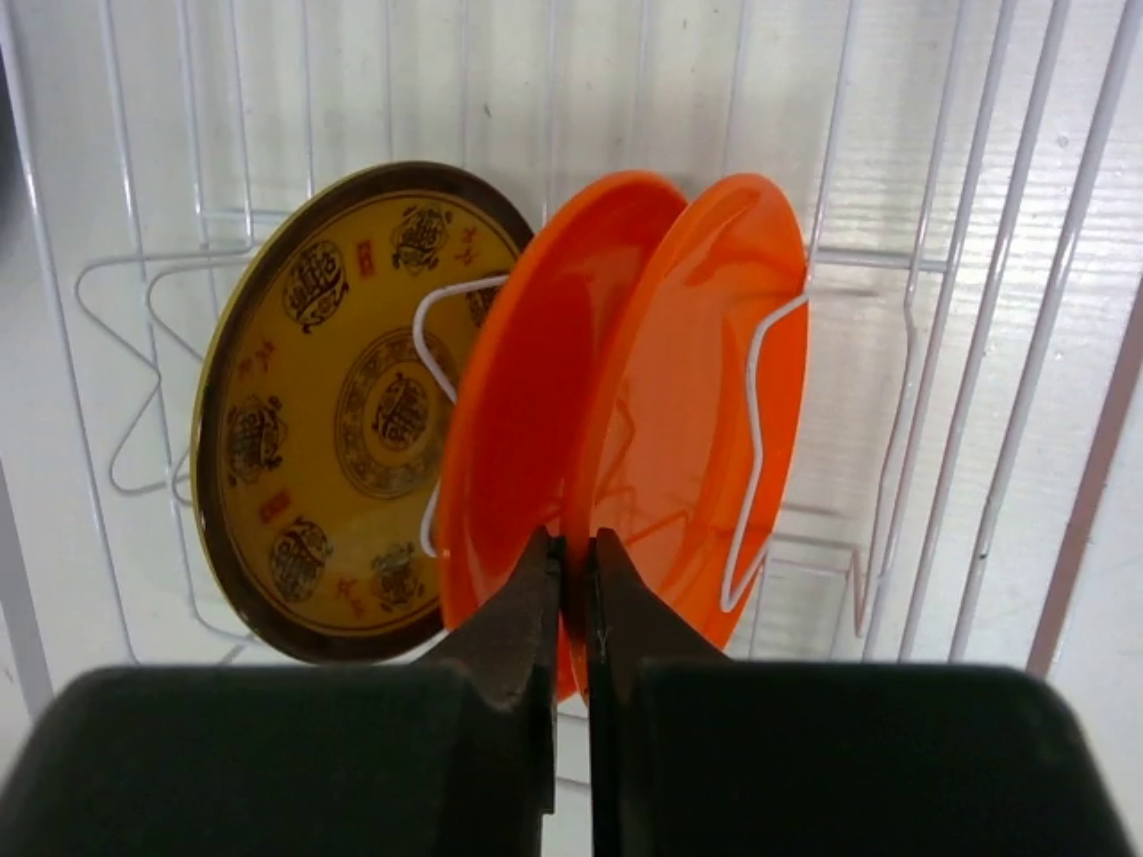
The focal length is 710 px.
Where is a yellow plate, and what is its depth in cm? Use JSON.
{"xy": [318, 409], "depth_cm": 19.1}
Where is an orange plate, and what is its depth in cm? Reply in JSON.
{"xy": [533, 365], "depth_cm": 15.7}
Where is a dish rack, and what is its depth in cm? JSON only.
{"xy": [947, 141], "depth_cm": 22.5}
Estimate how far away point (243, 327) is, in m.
0.158
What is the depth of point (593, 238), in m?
0.164
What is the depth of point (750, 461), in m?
0.240
